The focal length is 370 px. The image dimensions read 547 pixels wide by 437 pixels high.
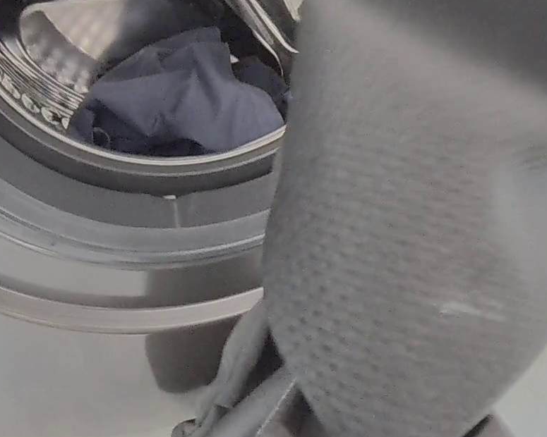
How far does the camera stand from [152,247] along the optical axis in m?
0.227

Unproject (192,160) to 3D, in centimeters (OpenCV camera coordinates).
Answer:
(-6.2, -4.2, 28.4)

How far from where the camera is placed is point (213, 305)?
280 millimetres

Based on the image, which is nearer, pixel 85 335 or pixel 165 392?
pixel 85 335

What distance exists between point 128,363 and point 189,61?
0.260 m

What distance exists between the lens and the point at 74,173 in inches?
9.24

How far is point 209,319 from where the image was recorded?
28.5 cm

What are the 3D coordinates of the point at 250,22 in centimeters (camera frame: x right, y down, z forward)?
(-3.8, -23.6, 41.4)

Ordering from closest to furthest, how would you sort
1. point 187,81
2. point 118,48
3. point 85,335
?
point 85,335 < point 187,81 < point 118,48

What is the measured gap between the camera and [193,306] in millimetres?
274

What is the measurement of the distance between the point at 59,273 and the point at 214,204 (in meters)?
0.105

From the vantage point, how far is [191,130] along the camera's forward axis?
0.293 m

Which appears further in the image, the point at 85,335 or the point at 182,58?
the point at 182,58

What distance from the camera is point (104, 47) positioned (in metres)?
0.393

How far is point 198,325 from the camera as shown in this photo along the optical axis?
28.7 centimetres

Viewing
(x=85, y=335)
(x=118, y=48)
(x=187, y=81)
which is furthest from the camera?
(x=118, y=48)

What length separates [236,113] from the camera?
0.966ft

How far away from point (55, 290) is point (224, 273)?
0.108 meters

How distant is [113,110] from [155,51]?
0.270 feet

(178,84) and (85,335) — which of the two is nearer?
(85,335)

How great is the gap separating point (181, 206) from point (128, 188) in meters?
0.039

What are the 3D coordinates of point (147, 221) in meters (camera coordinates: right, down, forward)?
(-0.076, 0.004, 0.230)

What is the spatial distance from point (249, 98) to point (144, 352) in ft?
0.709
